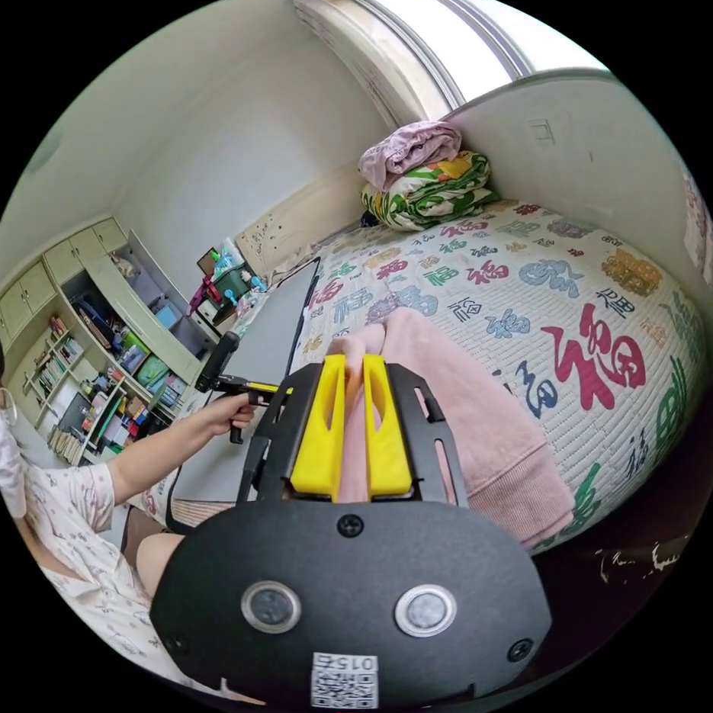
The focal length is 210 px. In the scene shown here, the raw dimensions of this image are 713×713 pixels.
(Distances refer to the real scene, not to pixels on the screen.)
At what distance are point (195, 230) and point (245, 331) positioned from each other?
6.634 ft

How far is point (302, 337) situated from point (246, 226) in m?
2.17

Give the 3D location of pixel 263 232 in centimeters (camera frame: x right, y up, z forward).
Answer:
(-101.6, 137.2, 200.6)

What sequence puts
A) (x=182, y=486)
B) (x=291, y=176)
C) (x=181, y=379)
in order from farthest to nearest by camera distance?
(x=181, y=379) → (x=291, y=176) → (x=182, y=486)

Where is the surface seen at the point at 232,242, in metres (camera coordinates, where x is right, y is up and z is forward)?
(-1.439, 1.339, 2.067)

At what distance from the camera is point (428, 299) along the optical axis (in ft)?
1.71

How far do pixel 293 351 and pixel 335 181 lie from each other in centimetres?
203.1

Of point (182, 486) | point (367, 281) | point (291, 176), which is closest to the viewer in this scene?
point (182, 486)

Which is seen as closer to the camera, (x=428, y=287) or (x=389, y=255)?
(x=428, y=287)

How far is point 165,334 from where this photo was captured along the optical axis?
7.235ft

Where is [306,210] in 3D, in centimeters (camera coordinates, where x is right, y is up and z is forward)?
(-50.4, 151.0, 188.6)

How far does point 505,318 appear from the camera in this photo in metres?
0.36

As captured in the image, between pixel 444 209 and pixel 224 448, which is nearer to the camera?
pixel 224 448

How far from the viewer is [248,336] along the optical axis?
1027 mm

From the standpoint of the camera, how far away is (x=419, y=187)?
0.83 metres

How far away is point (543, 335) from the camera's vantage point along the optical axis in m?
0.29

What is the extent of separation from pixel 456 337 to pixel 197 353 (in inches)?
148.69

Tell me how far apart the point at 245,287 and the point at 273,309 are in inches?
57.42

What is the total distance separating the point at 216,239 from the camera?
2.02m

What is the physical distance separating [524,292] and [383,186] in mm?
978

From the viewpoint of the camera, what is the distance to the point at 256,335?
0.97m

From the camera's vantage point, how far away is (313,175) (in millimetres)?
1704

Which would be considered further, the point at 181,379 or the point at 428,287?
the point at 181,379
